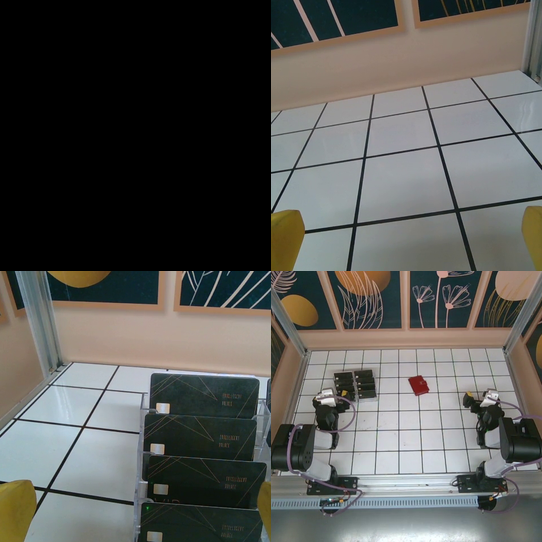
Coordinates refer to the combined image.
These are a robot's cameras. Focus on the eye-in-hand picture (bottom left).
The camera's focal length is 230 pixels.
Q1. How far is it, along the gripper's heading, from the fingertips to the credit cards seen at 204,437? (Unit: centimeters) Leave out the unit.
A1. 7.8

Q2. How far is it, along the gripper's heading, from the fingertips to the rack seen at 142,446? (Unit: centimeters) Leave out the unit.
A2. 8.1

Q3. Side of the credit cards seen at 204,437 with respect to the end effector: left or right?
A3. right

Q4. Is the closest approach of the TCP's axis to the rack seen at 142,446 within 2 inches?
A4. yes

